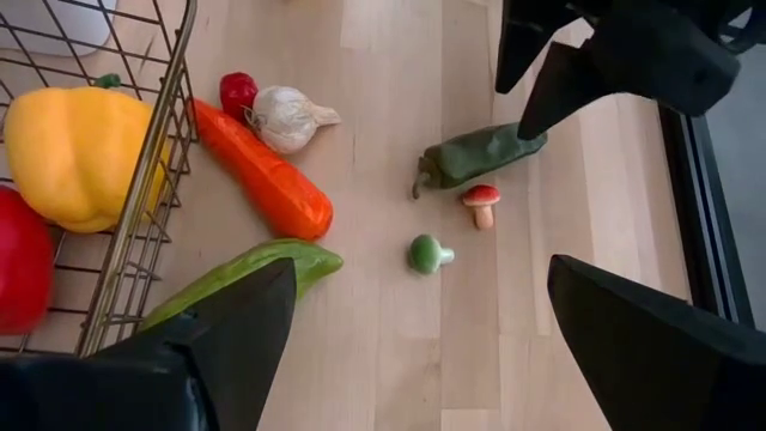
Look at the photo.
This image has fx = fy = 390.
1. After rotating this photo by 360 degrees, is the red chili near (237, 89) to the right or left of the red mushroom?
left
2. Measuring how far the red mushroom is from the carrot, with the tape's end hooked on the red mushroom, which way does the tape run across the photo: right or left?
left
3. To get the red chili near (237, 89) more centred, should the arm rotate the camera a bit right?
no
